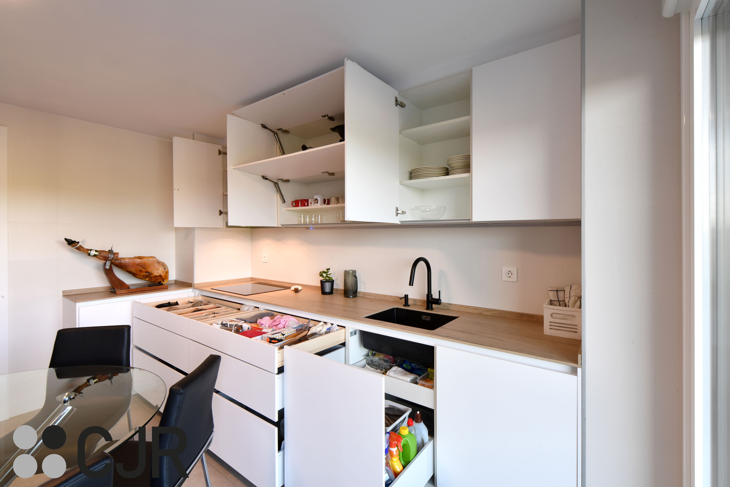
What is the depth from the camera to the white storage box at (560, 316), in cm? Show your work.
Edges: (548, 298), (548, 335)
Real size across the view ≈ 19.4 cm
Apparent size = 335 − 298 = 37 px
Focal length ≈ 320 px
Distance from the camera = focal length × real size / apparent size = 320 × 19.4 / 37 = 167.8 cm
